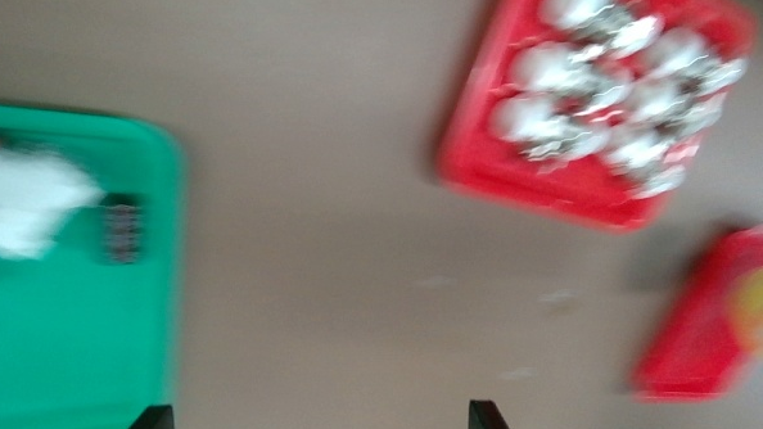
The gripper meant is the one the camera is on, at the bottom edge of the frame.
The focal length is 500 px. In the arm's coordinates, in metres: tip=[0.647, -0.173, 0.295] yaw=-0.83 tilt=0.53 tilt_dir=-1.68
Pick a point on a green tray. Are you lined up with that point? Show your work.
Green tray: pixel (59, 341)
Where the gripper would land: (212, 147)
Error right in the picture: about -0.154 m
Error up in the picture: about -0.155 m
Picture right, in the arm's axes = (cos(yaw), sin(yaw)) = (cos(-0.83), sin(-0.83)) = (0.675, -0.738)
Picture up, in the arm's axes = (-sin(yaw), cos(yaw)) = (0.738, 0.675)
Move = error right * picture right + error up * picture up = -0.154 * (0.675, -0.738) + (-0.155) * (0.738, 0.675) = (-0.218, 0.009) m
Target = tip + move = (0.647, -0.173) + (-0.218, 0.009) = (0.429, -0.164) m
Length of the move = sqrt((-0.218)^2 + 0.009^2) = 0.218 m
Lined up (within 0.02 m)? 0.218 >= 0.02, so no
